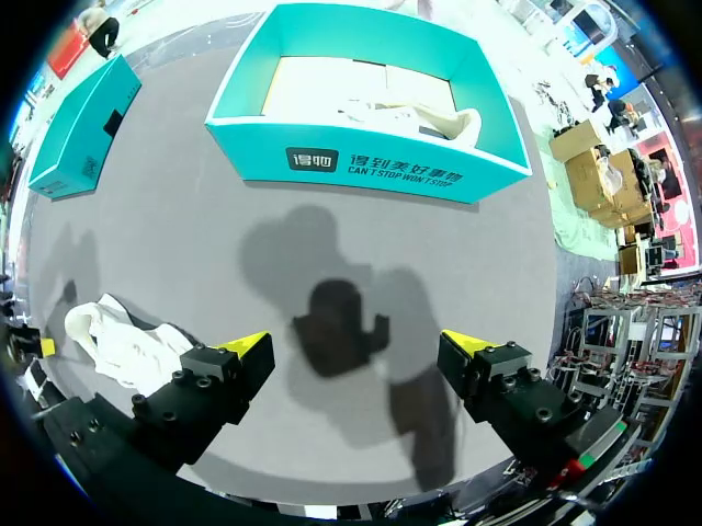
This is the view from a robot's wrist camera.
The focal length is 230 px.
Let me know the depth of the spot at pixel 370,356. 29.9 cm
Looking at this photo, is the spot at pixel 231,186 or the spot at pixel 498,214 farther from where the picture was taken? the spot at pixel 498,214
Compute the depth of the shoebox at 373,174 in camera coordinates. 27.7 cm
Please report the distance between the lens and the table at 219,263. 28.1 cm
